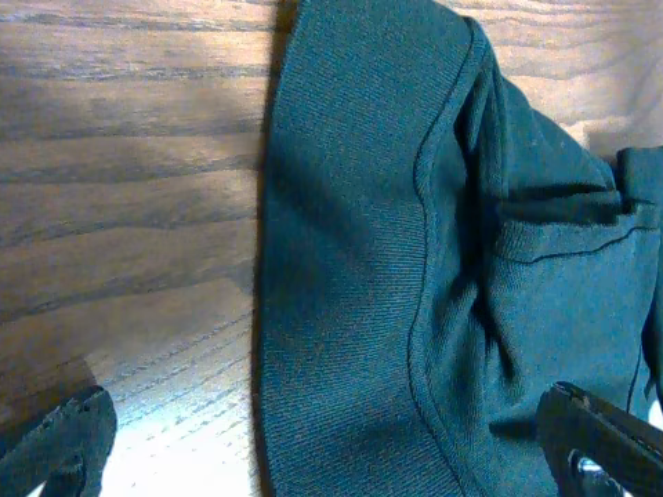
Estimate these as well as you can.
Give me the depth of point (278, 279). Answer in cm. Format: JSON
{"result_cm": 12.7}

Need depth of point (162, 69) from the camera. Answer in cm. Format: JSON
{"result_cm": 11.1}

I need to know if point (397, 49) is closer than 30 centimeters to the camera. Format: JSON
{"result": true}

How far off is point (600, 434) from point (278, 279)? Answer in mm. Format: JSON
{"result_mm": 83}

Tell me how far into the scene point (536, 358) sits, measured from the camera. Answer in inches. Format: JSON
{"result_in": 7.3}

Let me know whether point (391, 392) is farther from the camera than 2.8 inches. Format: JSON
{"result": true}

